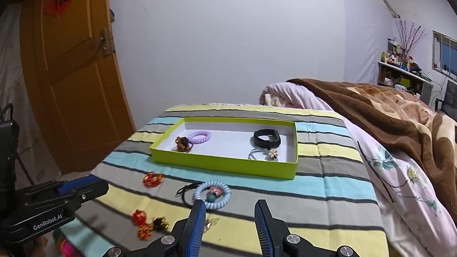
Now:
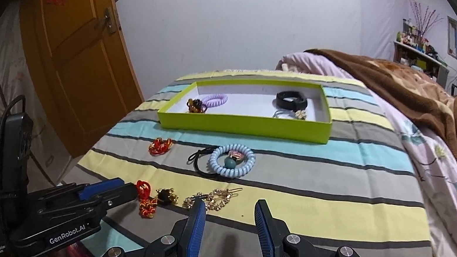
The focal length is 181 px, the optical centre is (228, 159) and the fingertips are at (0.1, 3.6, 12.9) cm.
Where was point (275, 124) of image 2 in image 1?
[249, 164]
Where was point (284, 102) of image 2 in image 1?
[260, 141]
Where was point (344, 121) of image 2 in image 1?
[313, 156]
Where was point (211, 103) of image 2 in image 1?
[197, 140]
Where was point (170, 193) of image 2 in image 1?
[163, 221]
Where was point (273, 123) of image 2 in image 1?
[248, 163]
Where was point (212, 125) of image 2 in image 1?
[197, 163]
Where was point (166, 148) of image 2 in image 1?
[158, 181]
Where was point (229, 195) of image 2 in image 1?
[209, 223]
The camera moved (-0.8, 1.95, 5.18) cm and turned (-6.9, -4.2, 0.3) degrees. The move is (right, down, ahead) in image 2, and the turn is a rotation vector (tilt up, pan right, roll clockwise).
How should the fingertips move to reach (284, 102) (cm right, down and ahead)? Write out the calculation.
Match in image 1: (260, 141)
Lens distortion: too large to triangulate
Estimated depth ≈ 28.7 cm
Right of the camera ≈ 9.5 cm
Down from the camera ≈ -9.8 cm
Offset = (right, down, depth) − fingertips = (9.5, -9.8, 28.7) − (0.1, 3.6, 12.9) = (9.4, -13.4, 15.8) cm
Between the fingers? no
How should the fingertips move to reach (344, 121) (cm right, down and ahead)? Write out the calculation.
Match in image 1: (313, 156)
Lens distortion: too large to triangulate
Estimated depth ≈ 25.1 cm
Right of the camera ≈ 19.2 cm
Down from the camera ≈ -6.4 cm
Offset = (right, down, depth) − fingertips = (19.2, -6.4, 25.1) − (0.1, 3.6, 12.9) = (19.1, -10.0, 12.2) cm
Between the fingers? no
